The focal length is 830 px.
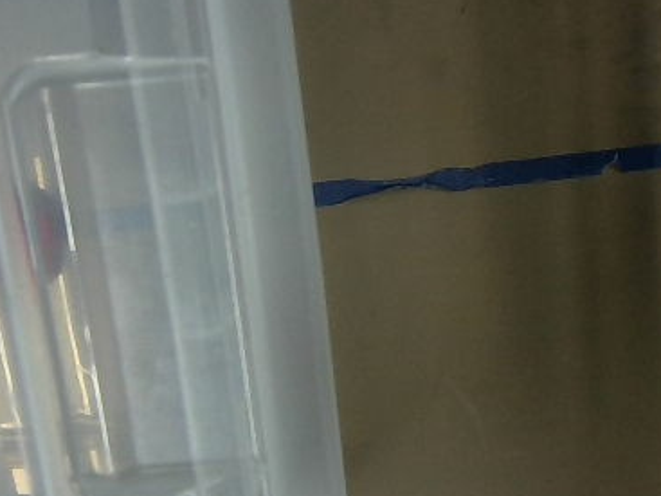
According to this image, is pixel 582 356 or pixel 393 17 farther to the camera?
pixel 582 356

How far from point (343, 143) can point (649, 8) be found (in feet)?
0.43

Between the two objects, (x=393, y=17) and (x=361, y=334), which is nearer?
(x=393, y=17)

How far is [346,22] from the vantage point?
32.1 centimetres

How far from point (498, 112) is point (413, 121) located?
1.33 inches

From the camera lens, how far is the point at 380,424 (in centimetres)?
36.0

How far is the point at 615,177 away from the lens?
12.87 inches

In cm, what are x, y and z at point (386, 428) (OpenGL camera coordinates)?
(2.4, -7.7, -36.0)

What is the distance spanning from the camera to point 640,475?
357 millimetres

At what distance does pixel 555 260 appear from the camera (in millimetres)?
337

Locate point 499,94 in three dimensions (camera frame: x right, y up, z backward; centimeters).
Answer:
(6.7, 6.1, -32.3)

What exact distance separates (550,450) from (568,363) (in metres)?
0.04

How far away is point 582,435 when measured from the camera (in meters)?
0.35

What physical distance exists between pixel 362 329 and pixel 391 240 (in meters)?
0.04

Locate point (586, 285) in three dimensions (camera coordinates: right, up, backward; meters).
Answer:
(0.106, -0.016, -0.338)

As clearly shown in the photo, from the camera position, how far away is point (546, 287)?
34.0cm

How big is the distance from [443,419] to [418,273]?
6.6 cm

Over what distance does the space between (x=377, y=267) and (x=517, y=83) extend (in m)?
0.09

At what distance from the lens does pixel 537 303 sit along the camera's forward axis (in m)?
0.34

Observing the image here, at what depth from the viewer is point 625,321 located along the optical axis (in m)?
0.34

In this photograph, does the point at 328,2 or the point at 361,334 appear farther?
the point at 361,334
